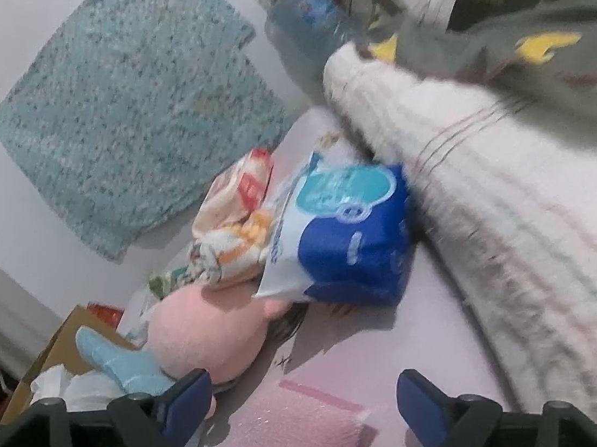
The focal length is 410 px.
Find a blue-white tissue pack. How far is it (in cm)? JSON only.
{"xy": [340, 246], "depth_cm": 21.9}
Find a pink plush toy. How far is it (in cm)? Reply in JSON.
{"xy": [199, 326], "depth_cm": 26.2}
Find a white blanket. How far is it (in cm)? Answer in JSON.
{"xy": [586, 251], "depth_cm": 11.4}
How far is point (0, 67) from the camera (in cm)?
137.4
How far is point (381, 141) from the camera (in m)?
0.295
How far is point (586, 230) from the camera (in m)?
0.117
